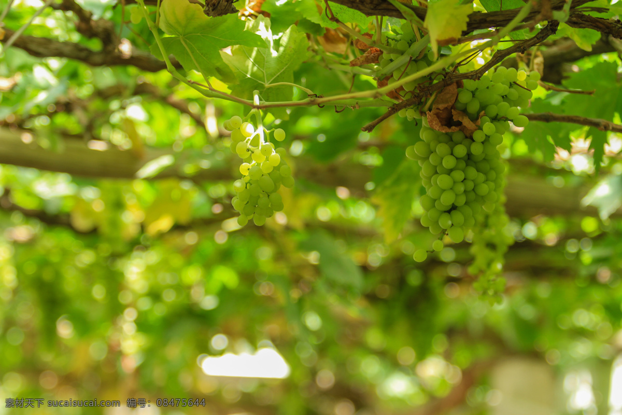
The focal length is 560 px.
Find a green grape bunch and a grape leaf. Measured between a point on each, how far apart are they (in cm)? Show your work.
Green grape bunch: pixel (471, 162), depth ≈ 54.3 cm
Grape leaf: pixel (268, 63), depth ≈ 57.9 cm
Offset in the image plane ≈ 22.4 cm
Depth offset = 57.9 − 54.3 = 3.6 cm
Straight-line distance = √(offset in the image plane² + depth offset²) = √(22.4² + 3.6²) = 22.7 cm
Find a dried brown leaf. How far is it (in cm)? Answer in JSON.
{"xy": [450, 114], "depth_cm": 52.9}
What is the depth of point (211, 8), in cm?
56.9
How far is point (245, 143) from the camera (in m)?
0.53
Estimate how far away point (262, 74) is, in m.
0.58
